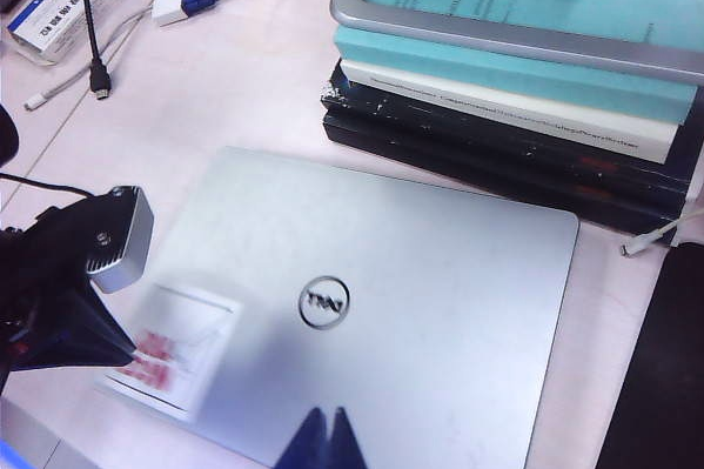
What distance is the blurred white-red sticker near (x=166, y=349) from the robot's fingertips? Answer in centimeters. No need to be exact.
38 cm
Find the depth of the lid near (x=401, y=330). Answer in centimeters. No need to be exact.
39 cm
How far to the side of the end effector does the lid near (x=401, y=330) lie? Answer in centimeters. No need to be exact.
2 cm right
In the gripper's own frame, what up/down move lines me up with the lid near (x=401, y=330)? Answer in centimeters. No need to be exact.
19 cm down
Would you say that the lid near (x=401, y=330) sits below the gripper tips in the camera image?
no
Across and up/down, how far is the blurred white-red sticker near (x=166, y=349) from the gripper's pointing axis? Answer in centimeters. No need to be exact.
17 cm left; 24 cm down
